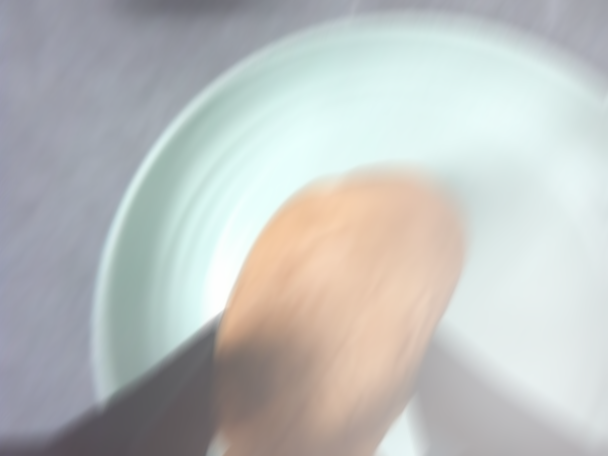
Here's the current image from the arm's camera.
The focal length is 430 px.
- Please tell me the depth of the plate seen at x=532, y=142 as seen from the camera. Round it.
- It's roughly 6 in from the lens.
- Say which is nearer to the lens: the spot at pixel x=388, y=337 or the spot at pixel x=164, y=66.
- The spot at pixel x=388, y=337 is nearer.
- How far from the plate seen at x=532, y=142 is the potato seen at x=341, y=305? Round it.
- 5 in or so.
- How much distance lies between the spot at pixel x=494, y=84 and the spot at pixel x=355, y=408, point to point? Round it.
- It comes to 5 in.
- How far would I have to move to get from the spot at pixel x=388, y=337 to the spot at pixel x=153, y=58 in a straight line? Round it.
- approx 7 in
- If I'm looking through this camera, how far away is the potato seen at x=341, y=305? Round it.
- Its depth is about 3 in.
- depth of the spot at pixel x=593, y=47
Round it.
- Around 7 in.
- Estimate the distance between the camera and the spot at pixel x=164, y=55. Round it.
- It's about 7 in away.
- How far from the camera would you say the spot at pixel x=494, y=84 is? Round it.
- 6 in, roughly.
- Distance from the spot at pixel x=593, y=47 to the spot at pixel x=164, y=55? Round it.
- Around 7 in.
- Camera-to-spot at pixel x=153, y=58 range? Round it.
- Maybe 8 in.
